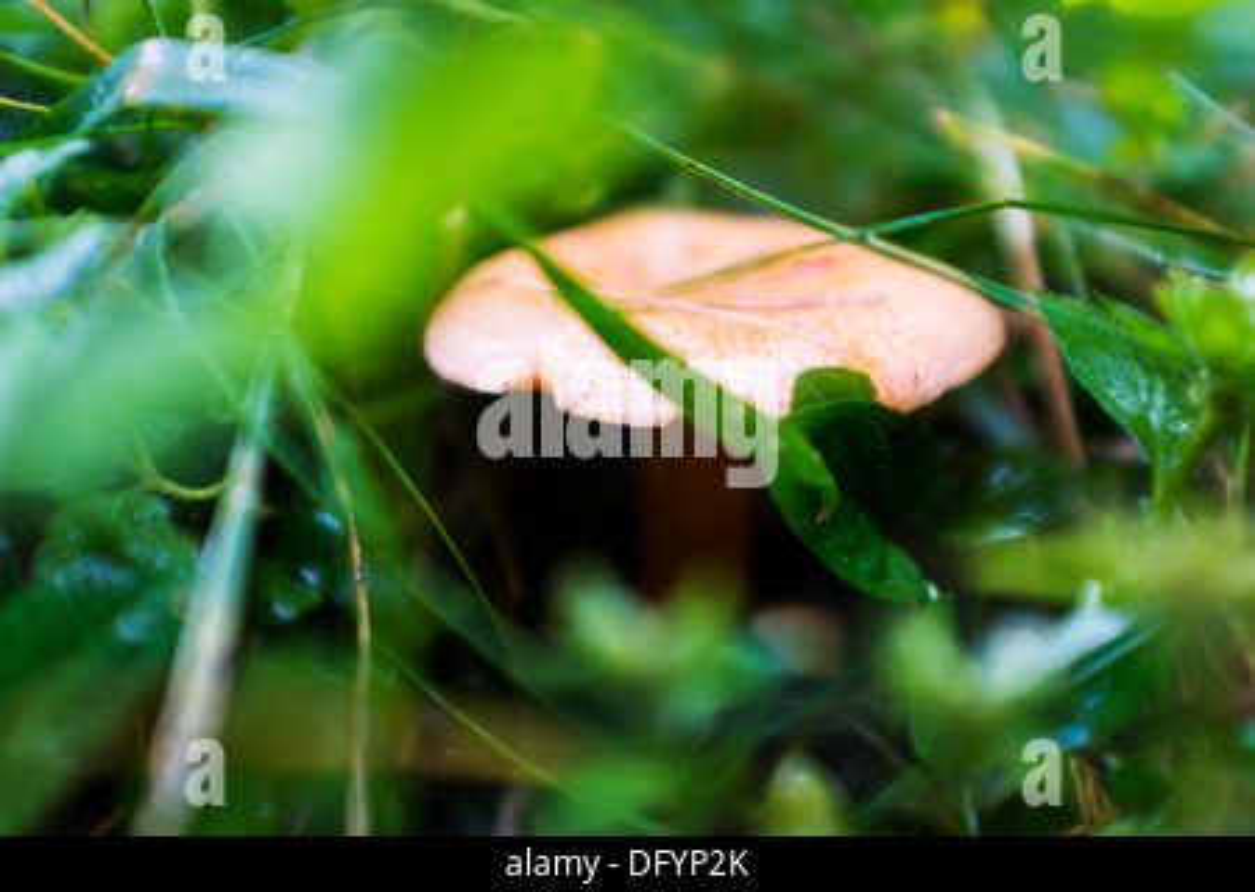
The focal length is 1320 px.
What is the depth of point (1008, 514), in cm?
17.5
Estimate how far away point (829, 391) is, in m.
0.156
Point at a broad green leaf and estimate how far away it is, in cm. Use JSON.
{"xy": [829, 386], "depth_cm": 15.6}
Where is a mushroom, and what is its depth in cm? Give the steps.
Position in the image: (709, 321)
Edges: (430, 327), (999, 321)
Apparent size = sqrt((999 - 430)^2 + (327 - 321)^2) = 569 px
Actual size ≈ 7.5 cm
Distance from the camera = focal length * actual size / apparent size = 1320 * 7.5 / 569 = 17.4 cm
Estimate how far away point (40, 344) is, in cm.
14.5
